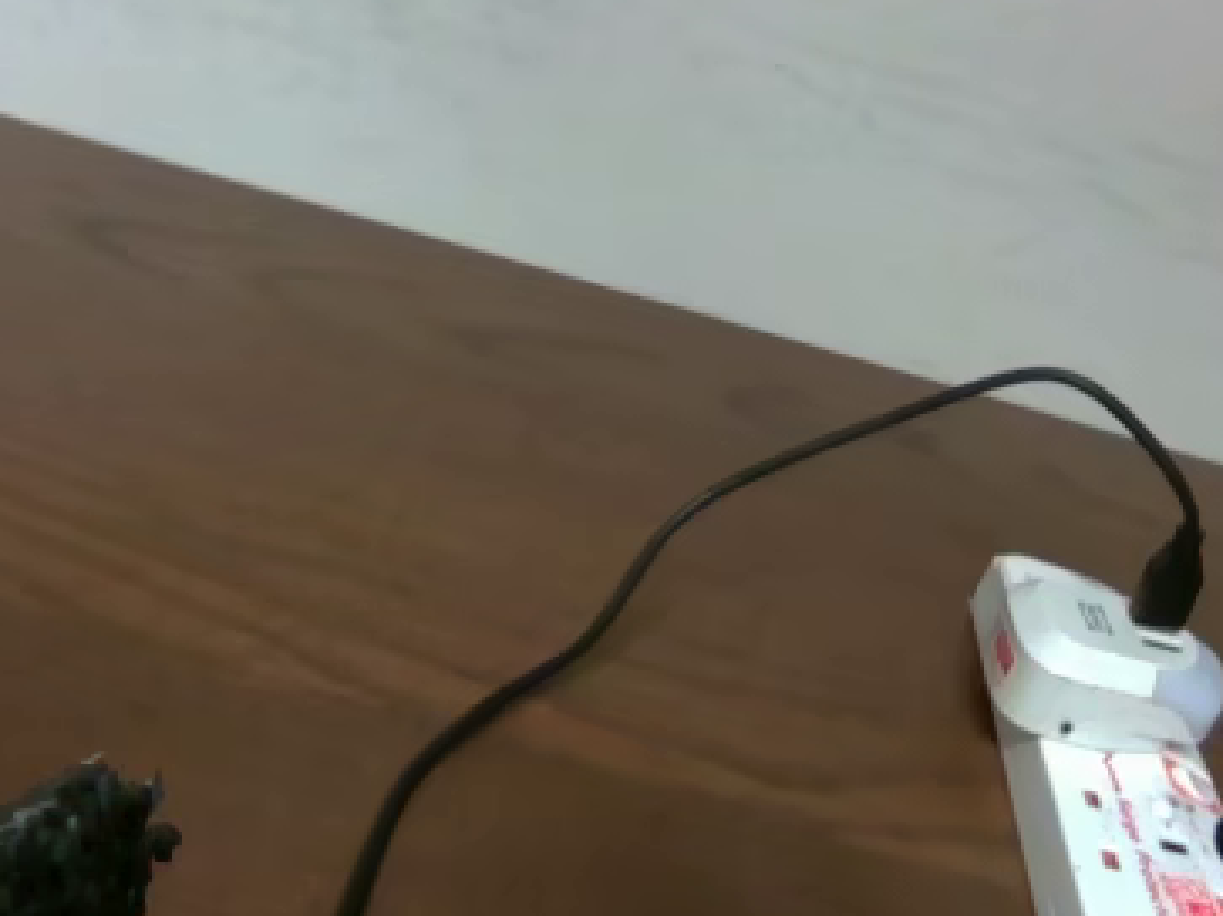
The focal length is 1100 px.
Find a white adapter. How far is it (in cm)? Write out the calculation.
Pixel: (1106, 688)
Opposite edges: (1019, 830), (1214, 791)
Span in the image = √((1214 - 1019)² + (830 - 791)²) = 199 px
Actual span ≈ 5.8 cm
Depth = focal length × actual span / span in the image = 1100 × 5.8 / 199 = 32.1 cm
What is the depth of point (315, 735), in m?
0.296
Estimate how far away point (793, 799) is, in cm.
31.5
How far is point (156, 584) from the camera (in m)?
0.329
